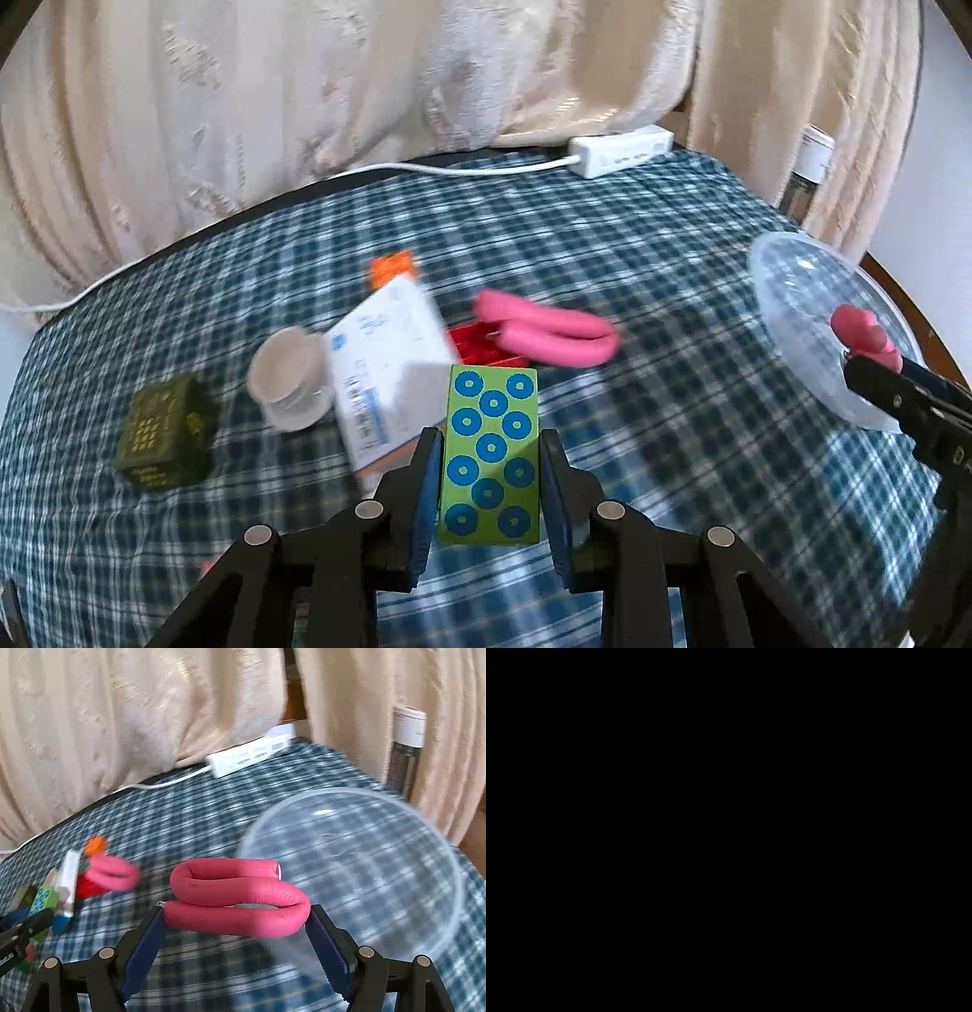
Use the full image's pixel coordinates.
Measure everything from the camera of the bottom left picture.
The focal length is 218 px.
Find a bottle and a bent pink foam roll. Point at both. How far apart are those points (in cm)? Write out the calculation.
Bottle: pixel (406, 750), depth ≈ 39.5 cm
Bent pink foam roll: pixel (236, 902), depth ≈ 10.8 cm
Offset in the image plane ≈ 52.3 cm
Depth offset = 39.5 − 10.8 = 28.7 cm
Distance = √(offset in the image plane² + depth offset²) = √(52.3² + 28.7²) = 59.7 cm
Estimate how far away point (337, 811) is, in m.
0.263
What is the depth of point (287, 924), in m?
0.098
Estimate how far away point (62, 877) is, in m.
0.210
